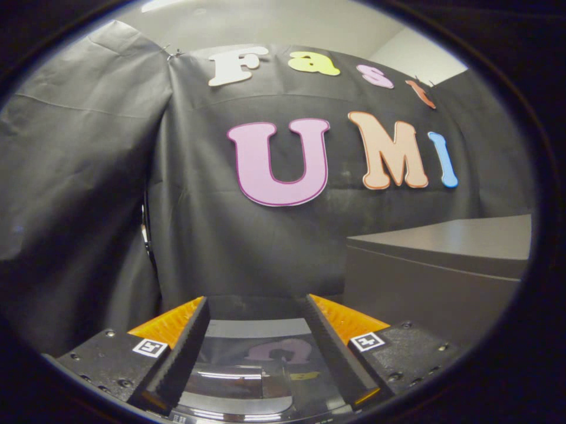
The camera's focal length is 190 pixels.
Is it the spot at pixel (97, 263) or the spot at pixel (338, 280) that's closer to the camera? the spot at pixel (97, 263)
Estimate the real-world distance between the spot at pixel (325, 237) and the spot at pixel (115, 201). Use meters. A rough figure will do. 0.48 m
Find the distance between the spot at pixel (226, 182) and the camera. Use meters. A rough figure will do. 0.46 m
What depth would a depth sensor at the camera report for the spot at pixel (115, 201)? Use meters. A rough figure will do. 0.27 m
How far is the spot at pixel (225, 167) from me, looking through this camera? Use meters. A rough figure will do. 0.46 m
